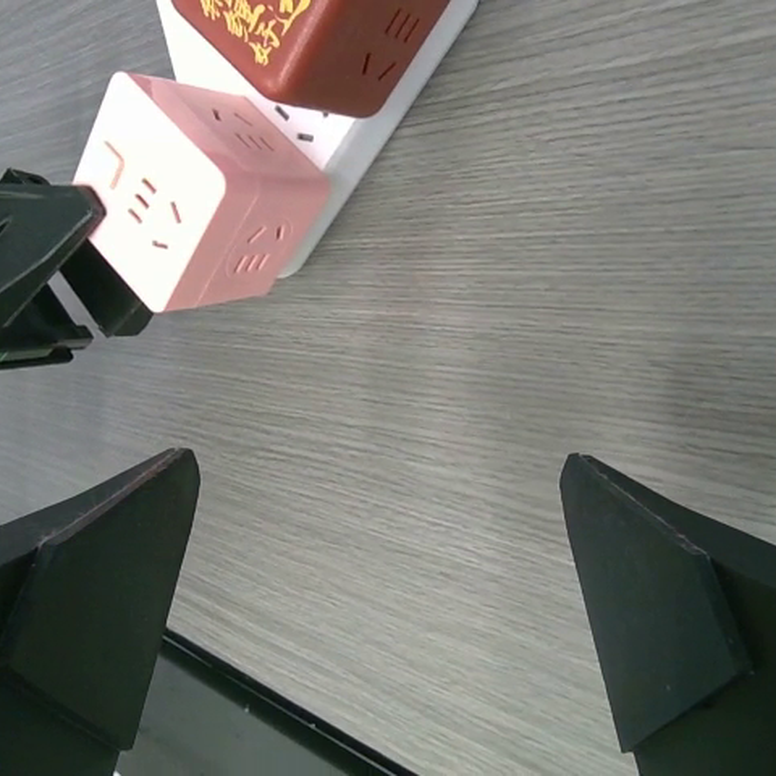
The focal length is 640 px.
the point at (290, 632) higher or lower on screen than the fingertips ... lower
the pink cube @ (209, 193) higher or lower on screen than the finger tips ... higher
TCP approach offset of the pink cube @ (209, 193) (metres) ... 0.089
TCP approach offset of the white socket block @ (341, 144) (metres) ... 0.141
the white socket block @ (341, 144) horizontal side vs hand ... left
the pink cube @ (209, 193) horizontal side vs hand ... left
